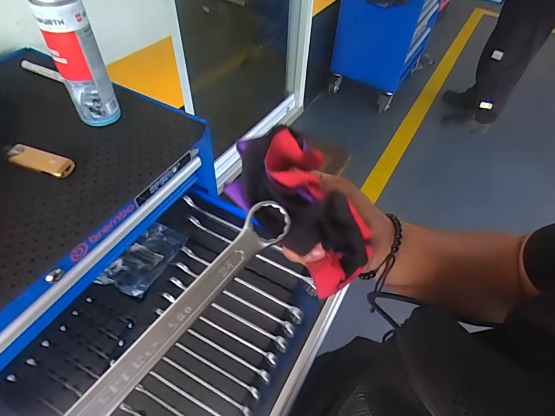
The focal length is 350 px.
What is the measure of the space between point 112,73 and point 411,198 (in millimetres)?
1926

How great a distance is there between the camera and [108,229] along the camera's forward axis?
0.526m

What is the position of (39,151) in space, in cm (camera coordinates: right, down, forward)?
(-35.7, -8.5, 55.6)

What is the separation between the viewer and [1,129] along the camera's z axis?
0.565m

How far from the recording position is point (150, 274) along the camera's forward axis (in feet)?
2.017

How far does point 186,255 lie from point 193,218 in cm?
7.7

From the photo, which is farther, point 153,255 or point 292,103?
point 292,103

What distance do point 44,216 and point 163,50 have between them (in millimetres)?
804

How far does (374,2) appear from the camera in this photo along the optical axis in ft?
5.813

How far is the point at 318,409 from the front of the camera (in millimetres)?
435

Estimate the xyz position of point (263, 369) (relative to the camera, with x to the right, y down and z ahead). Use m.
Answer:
(-0.020, 0.243, 0.530)

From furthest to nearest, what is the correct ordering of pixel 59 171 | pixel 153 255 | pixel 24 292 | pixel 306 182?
pixel 153 255, pixel 59 171, pixel 24 292, pixel 306 182

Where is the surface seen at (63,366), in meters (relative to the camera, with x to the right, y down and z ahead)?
(-0.308, 0.230, 0.530)

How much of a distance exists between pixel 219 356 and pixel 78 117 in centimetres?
46.8

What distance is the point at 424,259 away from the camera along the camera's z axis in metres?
0.353

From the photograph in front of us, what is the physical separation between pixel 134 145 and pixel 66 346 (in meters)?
0.324

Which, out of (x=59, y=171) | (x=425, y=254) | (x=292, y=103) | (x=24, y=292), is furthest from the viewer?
(x=292, y=103)

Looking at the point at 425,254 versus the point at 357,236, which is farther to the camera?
the point at 425,254

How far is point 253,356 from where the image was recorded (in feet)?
1.782

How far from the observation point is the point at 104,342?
1.812 ft

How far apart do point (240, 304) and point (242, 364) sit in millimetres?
92

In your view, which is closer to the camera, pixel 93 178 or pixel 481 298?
pixel 481 298

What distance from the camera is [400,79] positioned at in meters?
2.450
